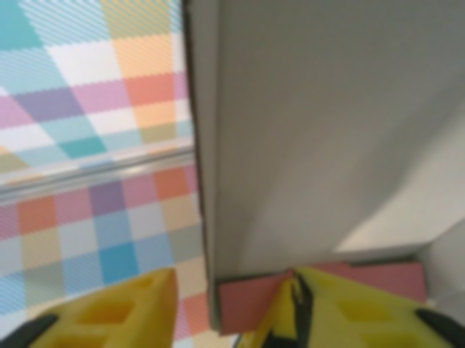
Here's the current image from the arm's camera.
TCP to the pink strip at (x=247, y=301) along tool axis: 4 cm.
